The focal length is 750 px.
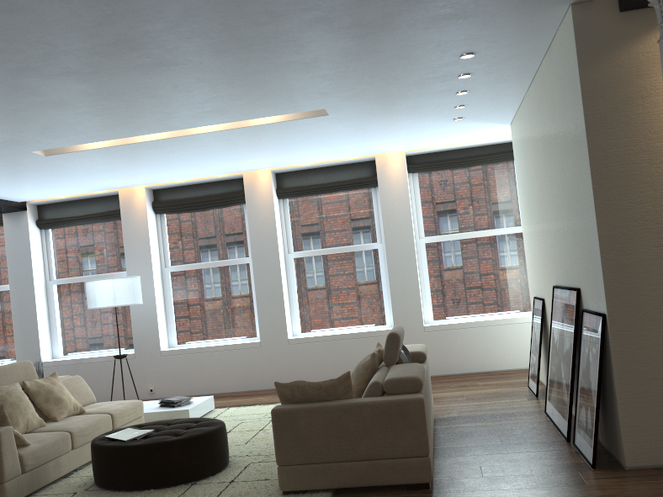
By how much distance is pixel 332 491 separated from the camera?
4892 mm

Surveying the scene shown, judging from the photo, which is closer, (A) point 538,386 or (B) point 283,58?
(B) point 283,58

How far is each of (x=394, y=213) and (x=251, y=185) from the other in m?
2.00

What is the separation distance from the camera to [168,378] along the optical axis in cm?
1038

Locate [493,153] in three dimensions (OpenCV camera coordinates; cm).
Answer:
(217, -127, 1013)

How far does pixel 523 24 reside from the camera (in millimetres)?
5214

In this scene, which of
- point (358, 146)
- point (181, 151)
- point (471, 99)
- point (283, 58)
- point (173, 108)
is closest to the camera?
point (283, 58)

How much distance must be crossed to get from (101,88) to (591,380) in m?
4.07

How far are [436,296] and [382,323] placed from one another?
824mm

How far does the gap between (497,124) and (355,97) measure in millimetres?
2627

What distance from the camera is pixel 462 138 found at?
9.41m

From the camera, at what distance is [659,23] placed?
4.56 meters

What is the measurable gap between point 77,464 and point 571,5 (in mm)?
5151

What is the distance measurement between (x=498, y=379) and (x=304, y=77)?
484 cm

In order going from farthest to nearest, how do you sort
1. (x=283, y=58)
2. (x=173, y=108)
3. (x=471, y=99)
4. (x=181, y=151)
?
(x=181, y=151) > (x=471, y=99) > (x=173, y=108) > (x=283, y=58)

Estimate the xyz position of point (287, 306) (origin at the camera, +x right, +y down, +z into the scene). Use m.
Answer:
(-0.62, 0.81, 10.34)

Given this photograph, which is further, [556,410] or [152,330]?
[152,330]

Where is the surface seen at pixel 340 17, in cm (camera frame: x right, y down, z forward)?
(5, -143, 465)

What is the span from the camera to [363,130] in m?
8.24

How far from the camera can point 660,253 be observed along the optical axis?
478 centimetres

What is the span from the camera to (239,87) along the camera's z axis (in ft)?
19.5

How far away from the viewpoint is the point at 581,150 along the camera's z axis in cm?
505

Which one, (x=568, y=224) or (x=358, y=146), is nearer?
(x=568, y=224)
